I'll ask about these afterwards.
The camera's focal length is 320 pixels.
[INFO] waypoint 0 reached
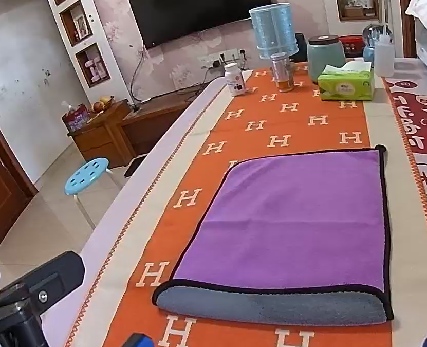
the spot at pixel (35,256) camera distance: 224 cm
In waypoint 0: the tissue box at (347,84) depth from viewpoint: 70 cm
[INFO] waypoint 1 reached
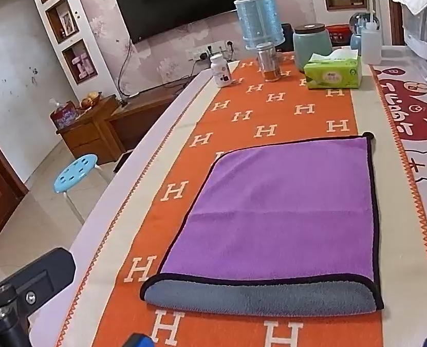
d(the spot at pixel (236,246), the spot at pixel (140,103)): 235 cm
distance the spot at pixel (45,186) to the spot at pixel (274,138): 320 cm
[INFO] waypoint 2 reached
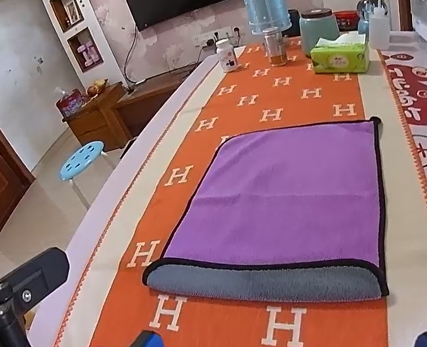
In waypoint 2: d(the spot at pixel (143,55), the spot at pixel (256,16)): 198 cm
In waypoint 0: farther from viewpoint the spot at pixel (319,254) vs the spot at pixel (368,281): the spot at pixel (319,254)
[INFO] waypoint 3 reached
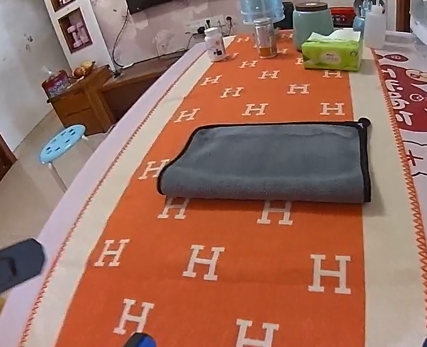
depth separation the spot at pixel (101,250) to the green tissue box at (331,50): 22 cm
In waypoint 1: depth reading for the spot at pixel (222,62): 93 cm
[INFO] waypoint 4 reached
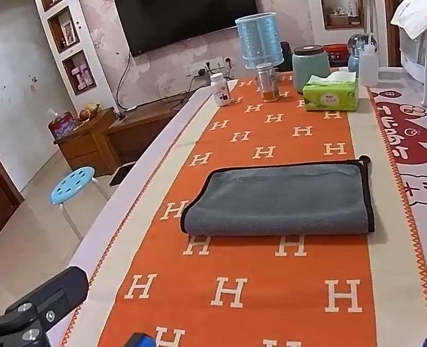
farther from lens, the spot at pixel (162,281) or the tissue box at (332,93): the tissue box at (332,93)
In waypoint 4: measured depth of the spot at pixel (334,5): 193 cm
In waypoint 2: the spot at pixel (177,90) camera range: 99 cm
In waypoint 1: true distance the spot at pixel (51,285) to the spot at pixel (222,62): 90 cm
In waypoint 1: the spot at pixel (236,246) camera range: 42 cm
